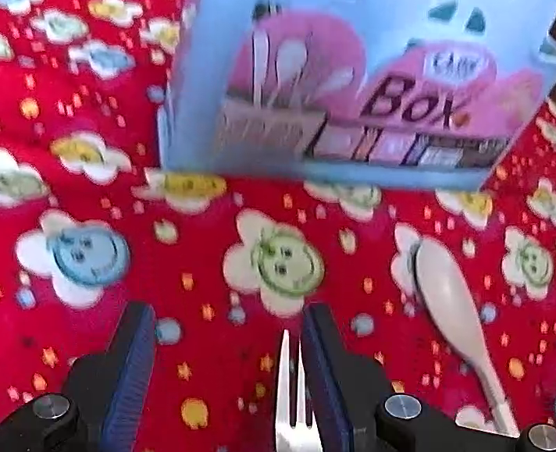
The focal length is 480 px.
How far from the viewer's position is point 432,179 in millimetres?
244

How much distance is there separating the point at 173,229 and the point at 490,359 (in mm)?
148

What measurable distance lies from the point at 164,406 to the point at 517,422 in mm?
144

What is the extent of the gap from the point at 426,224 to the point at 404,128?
0.049 metres

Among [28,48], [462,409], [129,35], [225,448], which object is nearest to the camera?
[225,448]

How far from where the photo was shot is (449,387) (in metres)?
0.178

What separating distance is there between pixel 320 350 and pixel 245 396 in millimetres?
69

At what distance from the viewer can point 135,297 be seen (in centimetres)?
15.9

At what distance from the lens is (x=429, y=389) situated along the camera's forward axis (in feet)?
0.571

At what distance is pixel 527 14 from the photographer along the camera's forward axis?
17.0cm

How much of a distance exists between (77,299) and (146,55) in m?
0.177

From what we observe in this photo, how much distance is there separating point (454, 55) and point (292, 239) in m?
0.100

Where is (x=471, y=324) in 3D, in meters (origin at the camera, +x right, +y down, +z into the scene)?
(0.086, 0.044, 0.199)

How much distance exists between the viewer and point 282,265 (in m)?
0.185

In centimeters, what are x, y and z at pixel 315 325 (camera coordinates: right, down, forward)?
(0.8, 2.2, 10.6)

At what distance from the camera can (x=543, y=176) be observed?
0.320 meters

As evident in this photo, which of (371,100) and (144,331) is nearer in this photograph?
(144,331)

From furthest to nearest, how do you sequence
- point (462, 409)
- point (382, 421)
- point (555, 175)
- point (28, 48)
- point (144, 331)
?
point (555, 175) > point (28, 48) > point (462, 409) > point (144, 331) > point (382, 421)

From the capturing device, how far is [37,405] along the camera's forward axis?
7.2 cm

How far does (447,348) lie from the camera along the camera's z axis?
0.191m

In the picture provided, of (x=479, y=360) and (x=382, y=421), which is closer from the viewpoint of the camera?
(x=382, y=421)

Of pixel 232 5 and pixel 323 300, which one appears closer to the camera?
pixel 232 5

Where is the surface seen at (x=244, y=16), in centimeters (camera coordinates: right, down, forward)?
(-1.1, -7.2, 15.6)
